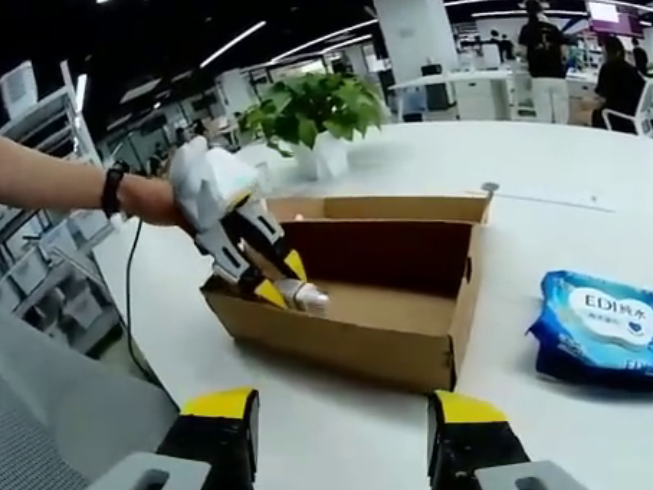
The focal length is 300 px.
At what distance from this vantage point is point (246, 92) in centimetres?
544.7

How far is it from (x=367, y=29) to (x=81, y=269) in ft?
20.32

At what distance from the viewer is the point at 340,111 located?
2.312 feet

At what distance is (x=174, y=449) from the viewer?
62 millimetres

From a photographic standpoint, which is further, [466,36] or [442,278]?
[466,36]

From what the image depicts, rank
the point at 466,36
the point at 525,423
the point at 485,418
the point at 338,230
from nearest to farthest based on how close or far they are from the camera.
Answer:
1. the point at 485,418
2. the point at 525,423
3. the point at 338,230
4. the point at 466,36

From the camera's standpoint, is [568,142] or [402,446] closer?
[402,446]

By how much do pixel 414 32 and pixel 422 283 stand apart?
5.64m

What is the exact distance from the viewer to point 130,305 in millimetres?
561

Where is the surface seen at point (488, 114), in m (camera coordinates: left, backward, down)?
(-1.646, -2.609, -1.364)

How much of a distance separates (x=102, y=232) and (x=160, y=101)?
445.0 centimetres

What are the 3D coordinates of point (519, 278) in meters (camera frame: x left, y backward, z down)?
(-0.234, -0.315, 0.040)

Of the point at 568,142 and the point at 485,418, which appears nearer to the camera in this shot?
the point at 485,418

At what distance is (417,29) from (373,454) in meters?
5.85

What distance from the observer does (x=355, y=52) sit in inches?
204.67

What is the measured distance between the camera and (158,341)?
0.43 meters

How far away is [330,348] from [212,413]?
0.632 ft

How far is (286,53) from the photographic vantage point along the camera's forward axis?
5.22 meters

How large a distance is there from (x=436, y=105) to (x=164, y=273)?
4121 mm

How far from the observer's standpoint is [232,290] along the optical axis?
1.172ft

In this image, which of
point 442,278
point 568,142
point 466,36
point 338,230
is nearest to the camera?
point 442,278

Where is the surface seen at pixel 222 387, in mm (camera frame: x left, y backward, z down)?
(124, -316, 166)

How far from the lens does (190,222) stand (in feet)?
0.90
